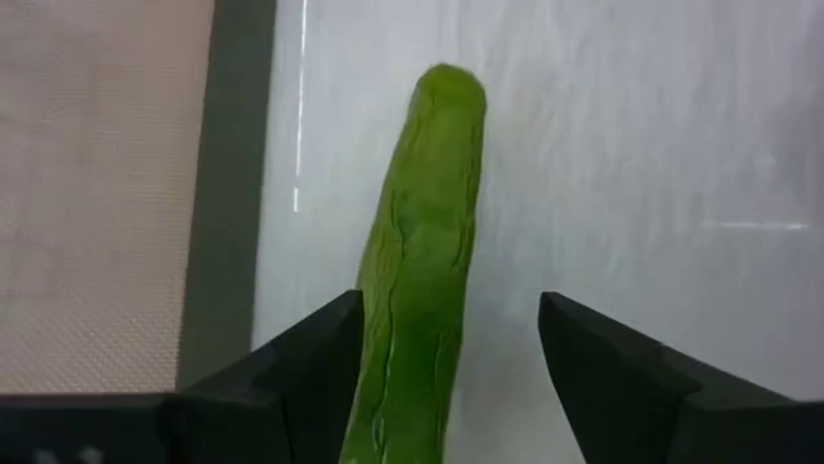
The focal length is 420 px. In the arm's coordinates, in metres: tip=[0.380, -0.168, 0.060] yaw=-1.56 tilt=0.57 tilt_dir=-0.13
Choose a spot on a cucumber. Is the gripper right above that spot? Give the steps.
Cucumber: pixel (421, 236)
Spot straight below the gripper: (447, 310)
Gap right in the picture ~ -0.008 m
Gap up in the picture ~ 0.021 m
Picture right, in the arm's axes = (cos(yaw), sin(yaw)) = (cos(-1.56), sin(-1.56)) = (0.011, -1.000)
Picture up, in the arm's axes = (-sin(yaw), cos(yaw)) = (1.000, 0.011)
Move = gap right * picture right + gap up * picture up = -0.008 * (0.011, -1.000) + 0.021 * (1.000, 0.011) = (0.021, 0.008) m
Goal = tip + move = (0.380, -0.168) + (0.021, 0.008) = (0.401, -0.160) m
Length of the move = sqrt(0.021**2 + 0.008**2) = 0.022 m
Lined up (within 0.02 m)? 0.022 >= 0.02, so no
